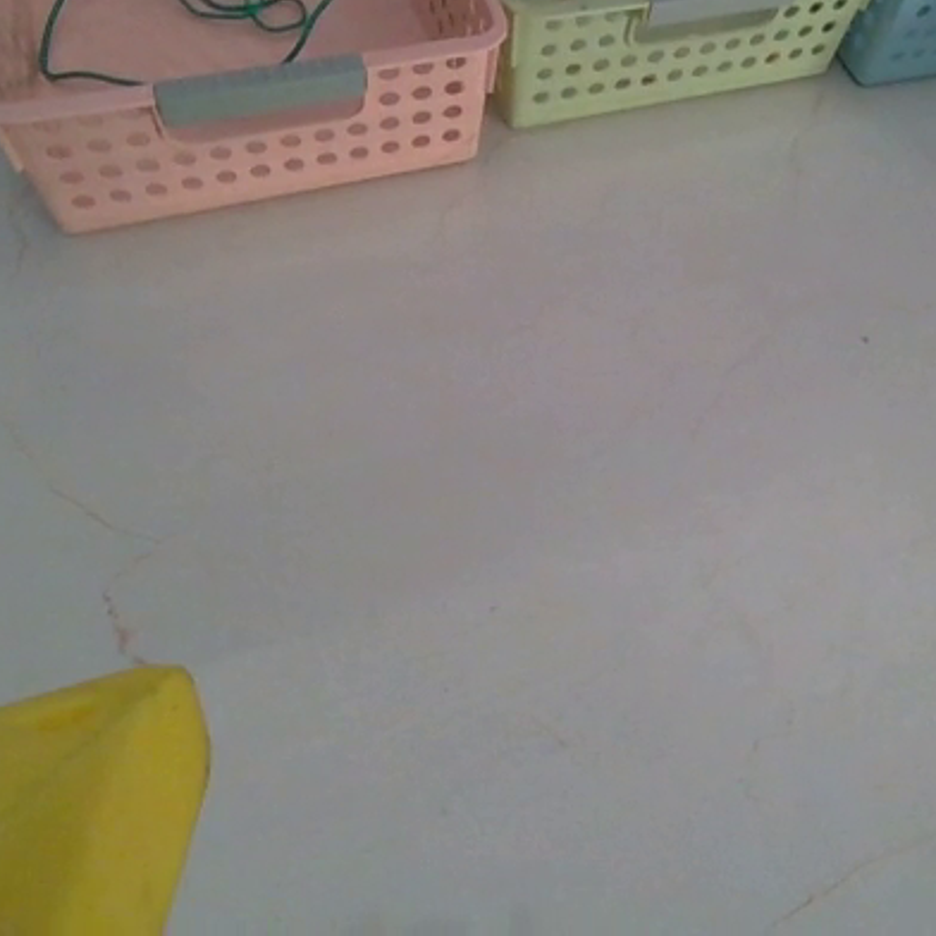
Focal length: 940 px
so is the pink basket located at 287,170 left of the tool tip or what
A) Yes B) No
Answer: A
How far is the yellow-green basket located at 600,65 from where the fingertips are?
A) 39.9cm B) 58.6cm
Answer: A
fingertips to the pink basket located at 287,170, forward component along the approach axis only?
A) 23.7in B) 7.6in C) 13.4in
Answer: C
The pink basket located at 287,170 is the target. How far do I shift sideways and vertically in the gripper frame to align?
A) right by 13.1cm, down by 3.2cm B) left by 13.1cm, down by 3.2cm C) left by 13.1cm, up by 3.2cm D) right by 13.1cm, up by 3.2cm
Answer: B
